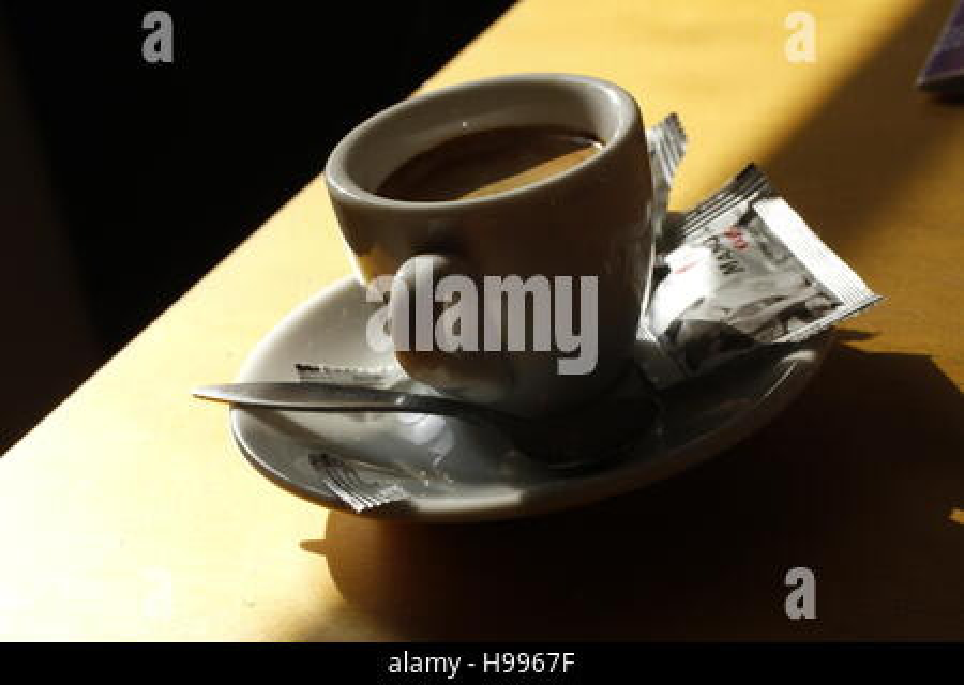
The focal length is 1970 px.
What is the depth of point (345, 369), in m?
0.458
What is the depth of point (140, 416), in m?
0.467
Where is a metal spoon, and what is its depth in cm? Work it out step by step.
Position in the image: (528, 435)
Edge pixels: (198, 388), (639, 435)
Size in pixels = sqrt((639 - 198)^2 + (435 - 388)^2) = 443 px
Physical size ≈ 9.2 cm
Distance from the camera = focal length * physical size / size in pixels = 1970 * 9.2 / 443 = 40.9 cm
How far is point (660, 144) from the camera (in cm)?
49.2
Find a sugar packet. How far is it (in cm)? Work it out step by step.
Position in the image: (742, 283)
Edge pixels: (641, 343), (819, 238)
Size in pixels = sqrt((819 - 641)^2 + (343 - 238)^2) = 207 px
Physical size ≈ 4.6 cm
Distance from the camera = focal length * physical size / size in pixels = 1970 * 4.6 / 207 = 43.8 cm
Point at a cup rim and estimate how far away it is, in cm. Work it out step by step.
Position in the image: (371, 123)
Edge pixels: (326, 174), (637, 110)
Size in pixels = sqrt((637 - 326)^2 + (174 - 110)^2) = 318 px
Physical size ≈ 6.8 cm
Distance from the camera = focal length * physical size / size in pixels = 1970 * 6.8 / 318 = 42.1 cm
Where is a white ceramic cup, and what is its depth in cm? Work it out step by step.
Position in the image: (510, 227)
Edge pixels: (399, 103), (626, 364)
Size in pixels = sqrt((626 - 399)^2 + (364 - 103)^2) = 346 px
Physical size ≈ 7.3 cm
Distance from the camera = focal length * physical size / size in pixels = 1970 * 7.3 / 346 = 41.6 cm
